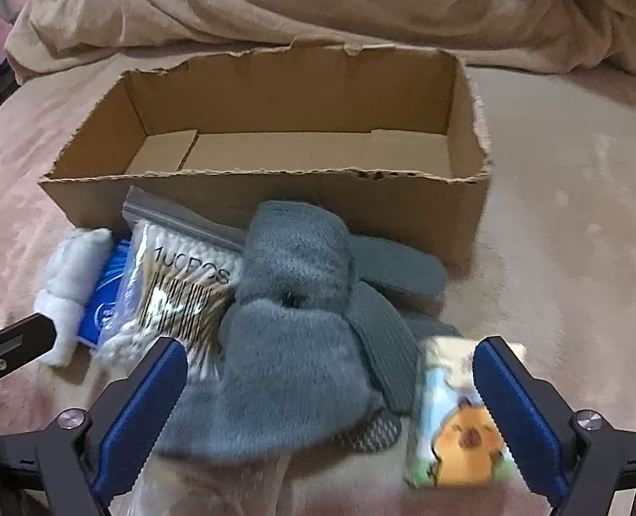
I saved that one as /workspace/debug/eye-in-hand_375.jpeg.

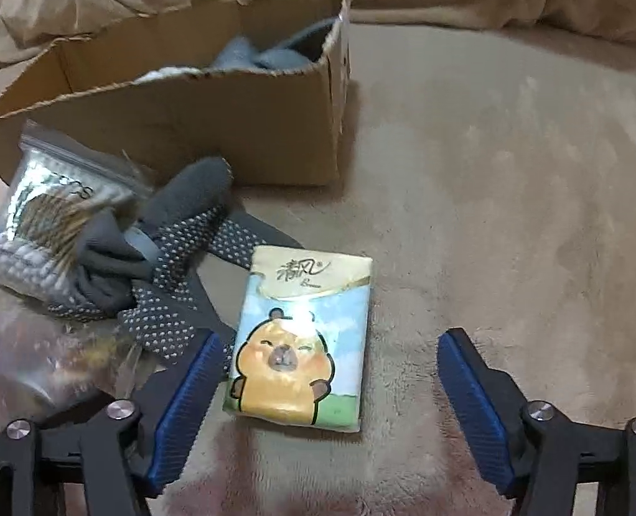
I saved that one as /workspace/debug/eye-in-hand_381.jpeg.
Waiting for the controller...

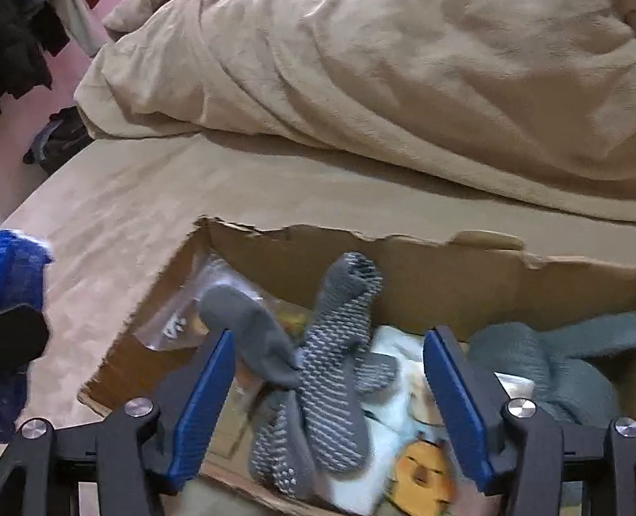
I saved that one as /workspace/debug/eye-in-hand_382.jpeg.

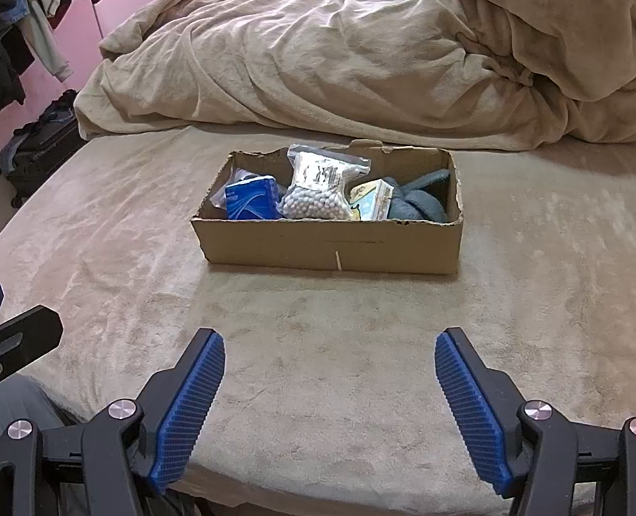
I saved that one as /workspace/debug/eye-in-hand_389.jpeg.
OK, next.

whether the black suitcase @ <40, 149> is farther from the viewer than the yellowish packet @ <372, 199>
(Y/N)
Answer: Y
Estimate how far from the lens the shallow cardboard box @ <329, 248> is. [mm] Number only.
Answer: 347
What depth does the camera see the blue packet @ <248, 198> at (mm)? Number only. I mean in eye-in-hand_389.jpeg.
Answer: 368
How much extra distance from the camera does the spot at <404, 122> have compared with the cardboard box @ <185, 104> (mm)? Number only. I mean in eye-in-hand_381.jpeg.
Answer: 72
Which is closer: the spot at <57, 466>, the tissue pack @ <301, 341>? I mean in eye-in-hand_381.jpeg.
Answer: spot at <57, 466>
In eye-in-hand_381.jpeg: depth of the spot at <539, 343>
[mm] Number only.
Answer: 137
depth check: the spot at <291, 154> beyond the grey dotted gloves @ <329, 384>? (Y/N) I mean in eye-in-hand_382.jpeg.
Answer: Y
